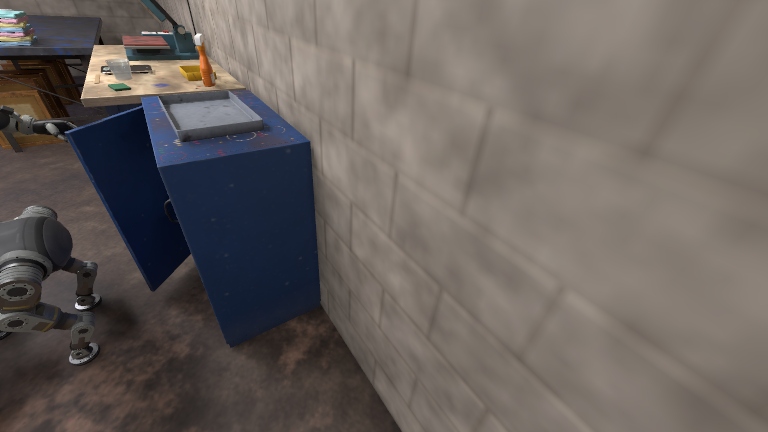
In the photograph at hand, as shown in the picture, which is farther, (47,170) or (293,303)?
(47,170)

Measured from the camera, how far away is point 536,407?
21.66 inches

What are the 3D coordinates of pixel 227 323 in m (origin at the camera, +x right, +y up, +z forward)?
(-0.655, -0.450, 1.270)

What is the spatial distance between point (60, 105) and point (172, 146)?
11.475 feet

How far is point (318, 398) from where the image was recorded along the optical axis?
47.97 inches

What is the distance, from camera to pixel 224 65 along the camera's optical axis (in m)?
1.85

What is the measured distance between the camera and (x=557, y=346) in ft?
1.56

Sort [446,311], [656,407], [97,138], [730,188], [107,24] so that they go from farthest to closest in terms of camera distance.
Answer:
[107,24], [97,138], [446,311], [656,407], [730,188]

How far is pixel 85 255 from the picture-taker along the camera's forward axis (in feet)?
5.71

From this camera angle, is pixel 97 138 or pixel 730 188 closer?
pixel 730 188

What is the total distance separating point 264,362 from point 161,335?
508 mm

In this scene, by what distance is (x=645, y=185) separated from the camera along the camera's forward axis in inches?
12.91

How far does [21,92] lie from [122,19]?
310.4 centimetres

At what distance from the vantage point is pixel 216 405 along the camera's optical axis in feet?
3.84

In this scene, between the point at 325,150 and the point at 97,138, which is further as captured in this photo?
the point at 97,138

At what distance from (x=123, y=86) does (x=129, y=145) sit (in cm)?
34.9

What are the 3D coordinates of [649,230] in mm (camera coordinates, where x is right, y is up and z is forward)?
(294, -16, 336)

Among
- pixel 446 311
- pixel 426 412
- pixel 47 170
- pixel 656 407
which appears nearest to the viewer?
pixel 656 407

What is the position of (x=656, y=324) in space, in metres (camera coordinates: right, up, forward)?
(0.321, -0.128, 0.357)

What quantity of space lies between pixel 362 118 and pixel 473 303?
498 millimetres

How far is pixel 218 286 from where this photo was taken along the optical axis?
115.0 centimetres

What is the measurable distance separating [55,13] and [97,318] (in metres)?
5.53

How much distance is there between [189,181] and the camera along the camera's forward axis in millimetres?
902
